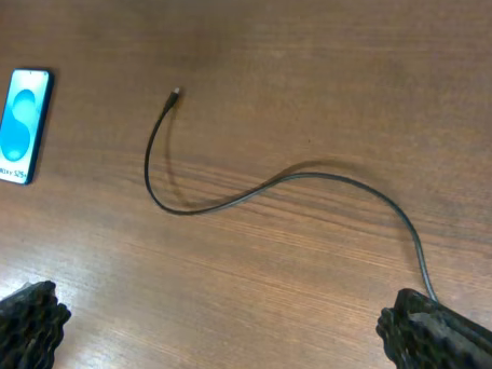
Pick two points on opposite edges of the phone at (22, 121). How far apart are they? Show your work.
Real span: about 15.6 cm
Opposite edges: (10, 180), (33, 71)
Span in pixels = sqrt((33 - 10)^2 + (180 - 71)^2) = 111 px
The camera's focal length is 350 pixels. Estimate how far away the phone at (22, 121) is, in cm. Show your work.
Distance from the camera = focal length * real span / span in pixels = 350 * 15.6 / 111 = 49.2 cm
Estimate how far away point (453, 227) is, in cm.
30.7
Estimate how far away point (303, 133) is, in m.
0.36
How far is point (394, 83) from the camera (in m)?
0.34
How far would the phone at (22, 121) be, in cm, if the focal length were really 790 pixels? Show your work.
Distance from the camera = focal length * real span / span in pixels = 790 * 15.6 / 111 = 111.0 cm
